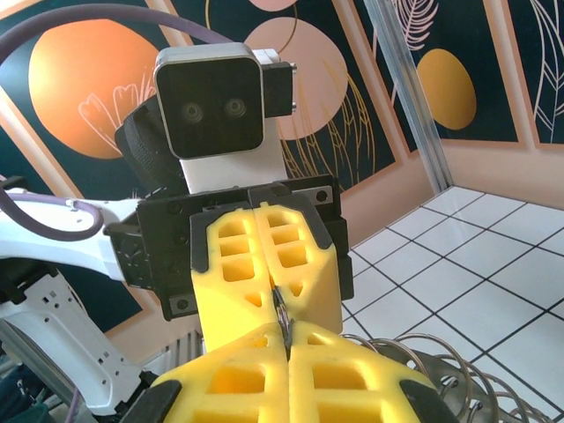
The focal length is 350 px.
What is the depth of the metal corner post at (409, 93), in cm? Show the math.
Real size ≈ 5.3 cm
Opposite edges: (399, 97), (422, 89)
Apparent size = √((422 - 399)² + (97 - 89)²) = 24 px
Depth = focal length · real size / apparent size = 350 · 5.3 / 24 = 77.3 cm
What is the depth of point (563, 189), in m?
0.602
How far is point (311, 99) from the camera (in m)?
0.779
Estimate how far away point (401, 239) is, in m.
0.755
